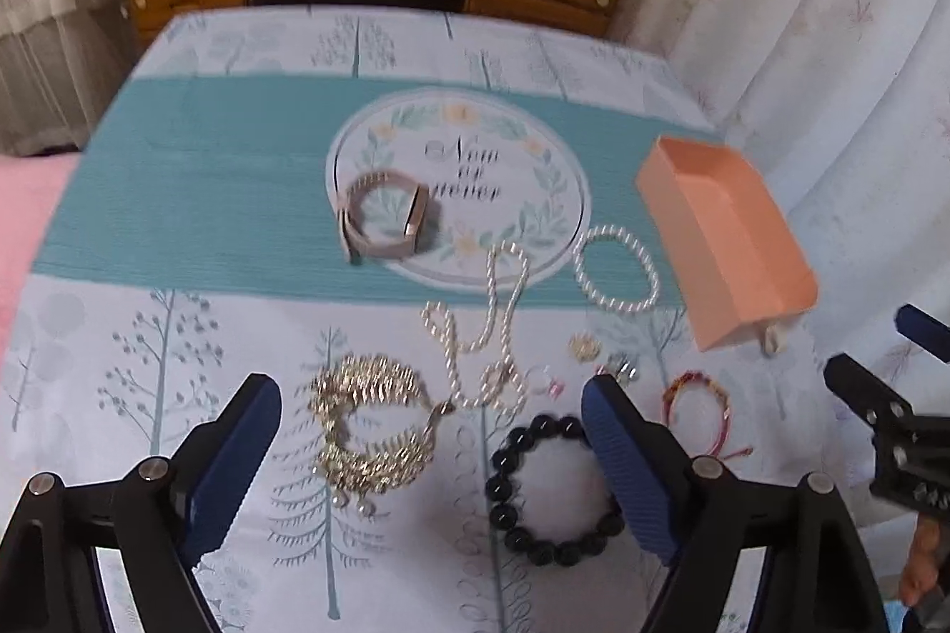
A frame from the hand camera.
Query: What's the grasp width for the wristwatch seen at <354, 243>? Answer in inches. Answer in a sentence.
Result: From the image, the width of the wristwatch seen at <354, 243> is estimated at 2.4 inches.
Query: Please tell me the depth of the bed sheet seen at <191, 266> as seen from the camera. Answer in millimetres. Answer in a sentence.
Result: The depth of the bed sheet seen at <191, 266> is 263 millimetres.
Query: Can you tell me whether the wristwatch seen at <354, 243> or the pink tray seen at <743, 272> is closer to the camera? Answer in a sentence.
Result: Checking the wristwatch seen at <354, 243> against the pink tray seen at <743, 272>, the one with less depth is the wristwatch.
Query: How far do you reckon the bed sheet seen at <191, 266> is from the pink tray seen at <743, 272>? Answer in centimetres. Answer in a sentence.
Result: Taking depth into account, the bed sheet seen at <191, 266> and the pink tray seen at <743, 272> are 45.5 centimetres apart.
